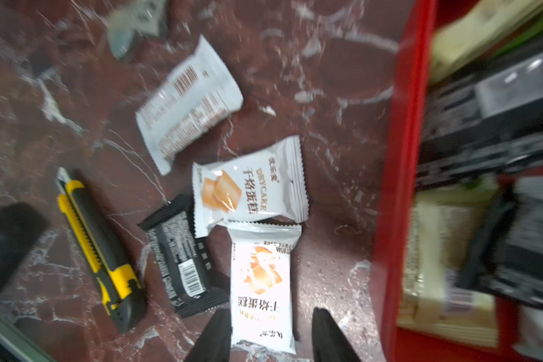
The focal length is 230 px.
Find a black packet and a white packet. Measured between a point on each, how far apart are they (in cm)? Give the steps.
Black packet: pixel (197, 285), depth ≈ 17.5 cm
White packet: pixel (199, 96), depth ≈ 17.1 cm
Gap in the image plane ≈ 13.2 cm
Depth gap = 17.5 - 17.1 = 0.4 cm
Distance = sqrt(gap in the image plane^2 + depth gap^2) = sqrt(13.2^2 + 0.4^2) = 13.2 cm
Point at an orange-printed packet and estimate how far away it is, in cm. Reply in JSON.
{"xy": [262, 244], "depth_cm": 15.9}
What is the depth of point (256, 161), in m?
0.16
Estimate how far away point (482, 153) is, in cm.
10.1
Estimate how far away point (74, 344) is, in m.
0.24
